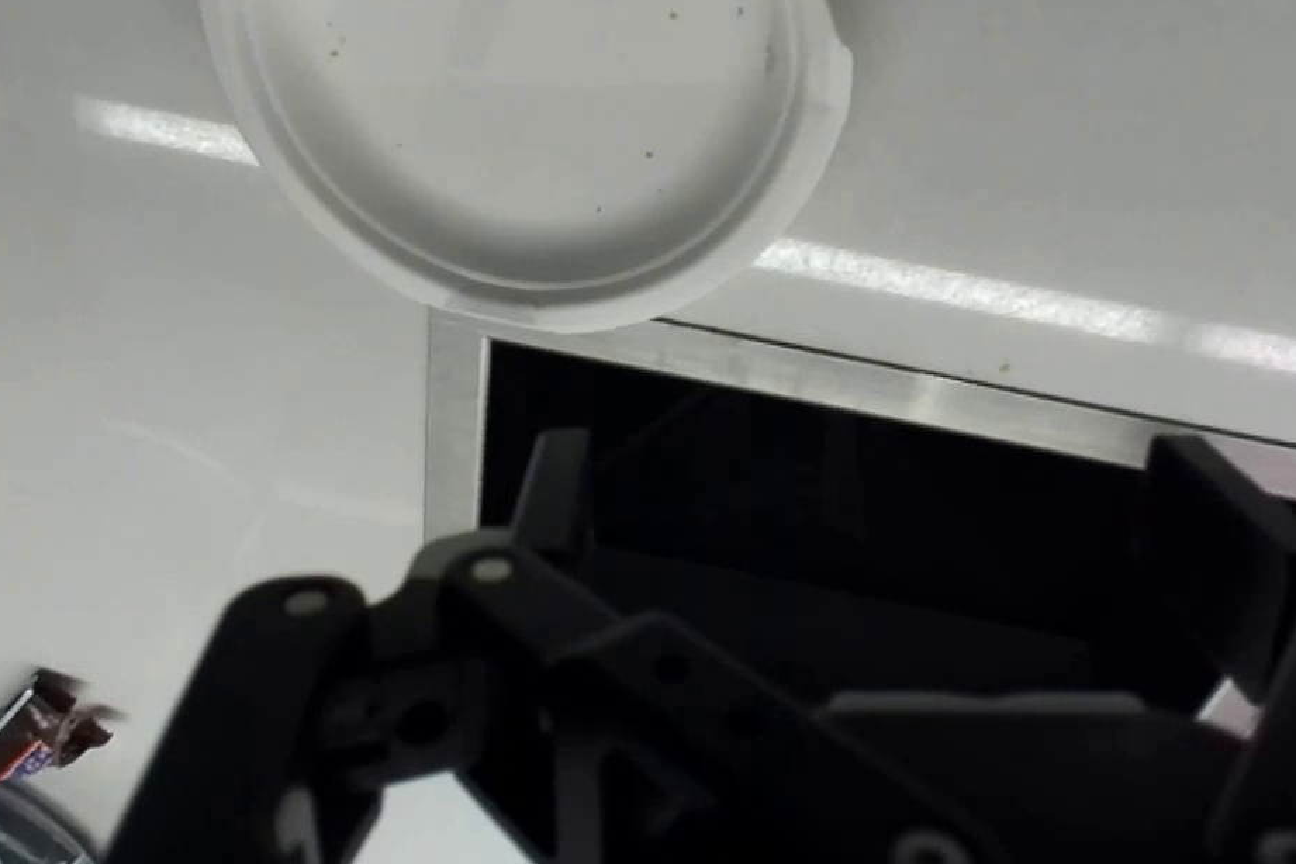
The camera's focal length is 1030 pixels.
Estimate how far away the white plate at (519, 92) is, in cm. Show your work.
Real size: about 15.6 cm
Opposite edges: (225, 92), (850, 92)
Size in pixels = 850 - 225 = 625 px
Distance = focal length * real size / size in pixels = 1030 * 15.6 / 625 = 25.7 cm
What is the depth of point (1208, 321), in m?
0.269
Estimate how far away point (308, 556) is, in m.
0.368
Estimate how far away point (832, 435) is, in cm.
30.6
